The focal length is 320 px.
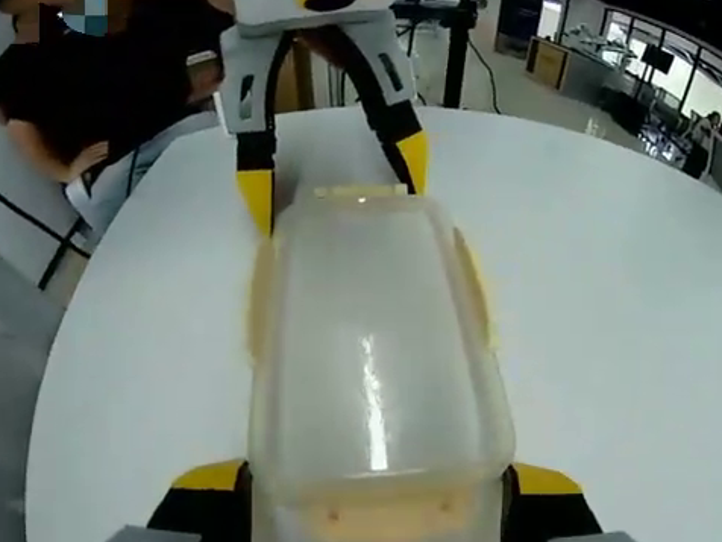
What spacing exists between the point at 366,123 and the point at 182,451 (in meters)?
0.33

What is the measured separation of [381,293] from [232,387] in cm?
8.5

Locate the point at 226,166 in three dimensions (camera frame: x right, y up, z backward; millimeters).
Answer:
(-126, 102, -274)

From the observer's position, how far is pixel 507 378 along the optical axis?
13.5cm

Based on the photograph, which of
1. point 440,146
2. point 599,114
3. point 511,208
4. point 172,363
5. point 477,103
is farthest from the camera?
point 599,114

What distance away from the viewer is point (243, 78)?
0.485ft

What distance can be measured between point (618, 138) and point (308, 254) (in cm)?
391.1

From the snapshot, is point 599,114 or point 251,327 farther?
point 599,114

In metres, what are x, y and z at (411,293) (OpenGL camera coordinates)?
(0.024, -0.011, -0.152)

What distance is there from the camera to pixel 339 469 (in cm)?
10.3

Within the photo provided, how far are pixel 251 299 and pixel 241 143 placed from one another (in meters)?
0.09

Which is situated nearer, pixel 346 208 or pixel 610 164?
pixel 346 208

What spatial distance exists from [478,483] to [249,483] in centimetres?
8.8

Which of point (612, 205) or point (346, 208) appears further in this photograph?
point (612, 205)

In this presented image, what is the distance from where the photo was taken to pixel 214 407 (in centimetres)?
13.0

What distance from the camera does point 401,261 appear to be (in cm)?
16.5

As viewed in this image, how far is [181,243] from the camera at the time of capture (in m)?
0.21

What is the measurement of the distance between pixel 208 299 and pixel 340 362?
3.65 inches

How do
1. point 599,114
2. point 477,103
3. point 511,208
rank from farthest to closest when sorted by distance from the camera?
point 599,114 → point 477,103 → point 511,208

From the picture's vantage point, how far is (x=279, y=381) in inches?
5.01

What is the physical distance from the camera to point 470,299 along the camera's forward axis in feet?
0.49

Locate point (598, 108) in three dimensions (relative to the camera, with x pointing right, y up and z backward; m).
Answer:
(3.222, 2.424, -3.124)

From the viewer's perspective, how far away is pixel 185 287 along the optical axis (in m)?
0.18
